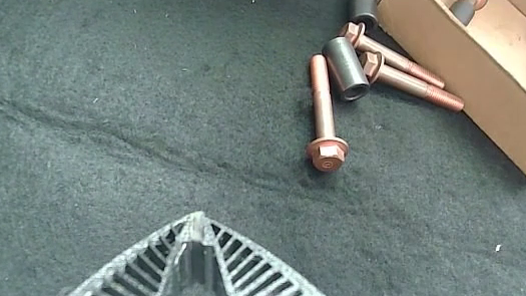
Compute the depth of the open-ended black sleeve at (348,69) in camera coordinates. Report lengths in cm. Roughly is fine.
25 centimetres.
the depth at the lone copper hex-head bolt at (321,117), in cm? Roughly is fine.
23 centimetres.
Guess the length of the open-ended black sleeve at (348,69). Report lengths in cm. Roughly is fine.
4 centimetres.
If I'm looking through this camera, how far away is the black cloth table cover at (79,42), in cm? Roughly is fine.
22 centimetres.
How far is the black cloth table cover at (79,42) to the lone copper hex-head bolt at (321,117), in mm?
126 millimetres.
